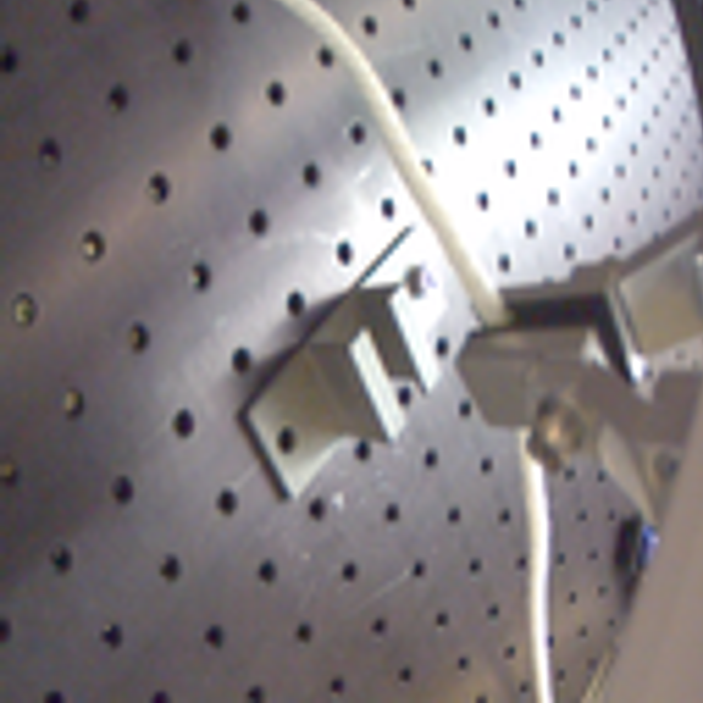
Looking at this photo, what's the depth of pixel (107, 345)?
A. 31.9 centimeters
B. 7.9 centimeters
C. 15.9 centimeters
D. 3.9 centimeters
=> C
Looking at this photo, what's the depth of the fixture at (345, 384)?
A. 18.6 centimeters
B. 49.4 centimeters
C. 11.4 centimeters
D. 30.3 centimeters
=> A
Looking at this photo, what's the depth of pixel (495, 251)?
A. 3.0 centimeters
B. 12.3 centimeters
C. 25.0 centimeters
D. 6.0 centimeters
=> C
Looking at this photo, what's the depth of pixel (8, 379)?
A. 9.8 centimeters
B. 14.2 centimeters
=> B
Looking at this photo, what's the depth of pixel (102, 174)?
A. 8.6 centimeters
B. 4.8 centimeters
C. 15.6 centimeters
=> C
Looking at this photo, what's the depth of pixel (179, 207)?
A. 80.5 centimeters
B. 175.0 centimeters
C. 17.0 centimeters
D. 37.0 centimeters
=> C
